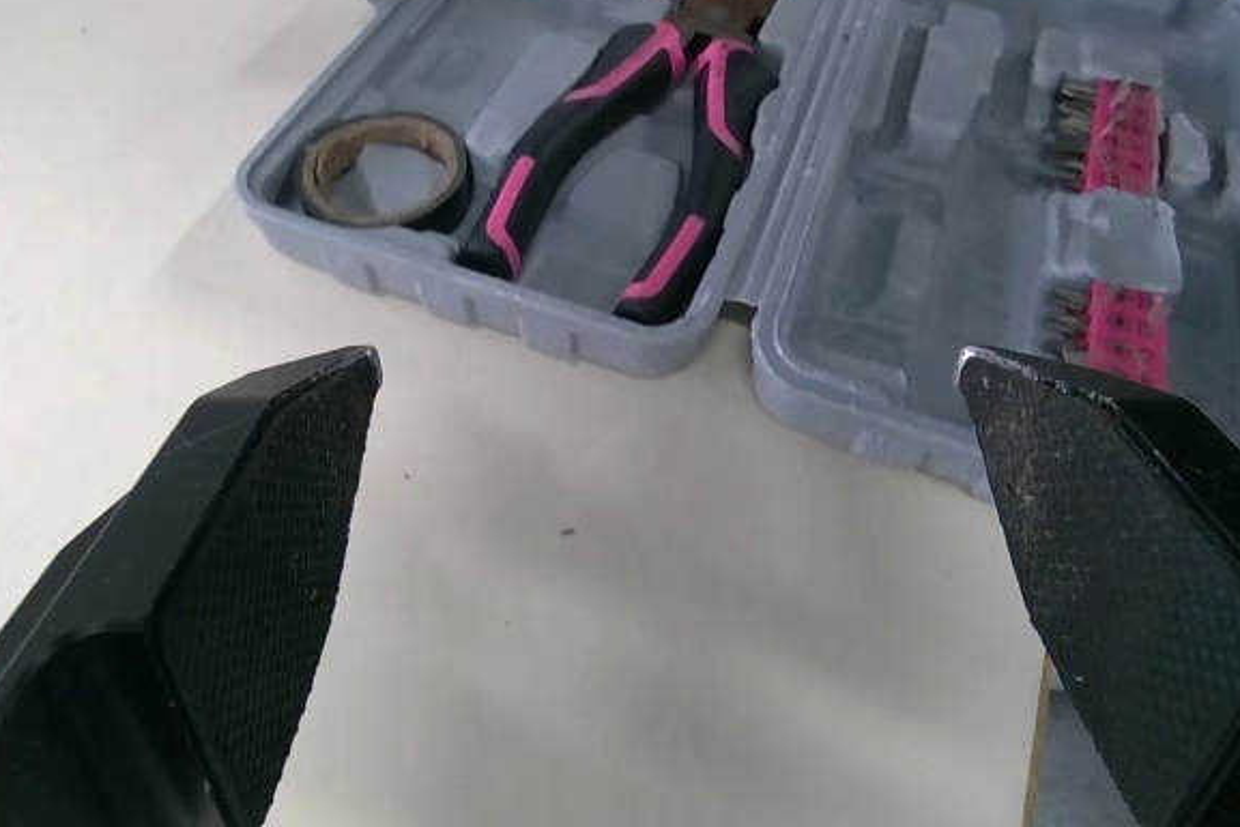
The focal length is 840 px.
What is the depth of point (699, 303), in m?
0.186
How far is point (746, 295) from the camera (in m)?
0.189
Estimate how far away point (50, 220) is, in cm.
21.1
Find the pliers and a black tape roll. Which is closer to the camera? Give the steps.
Pliers: pixel (708, 33), depth ≈ 24.8 cm
Black tape roll: pixel (340, 144), depth ≈ 21.9 cm
Compare the depths: 21.9 < 24.8
Answer: black tape roll
